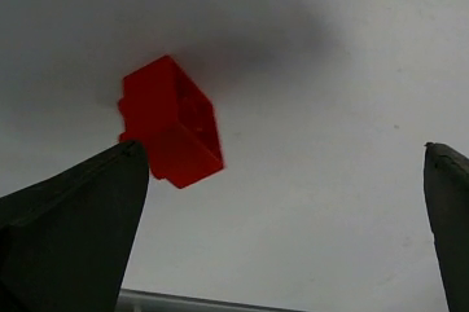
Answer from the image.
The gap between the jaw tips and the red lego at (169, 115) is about 4 cm.
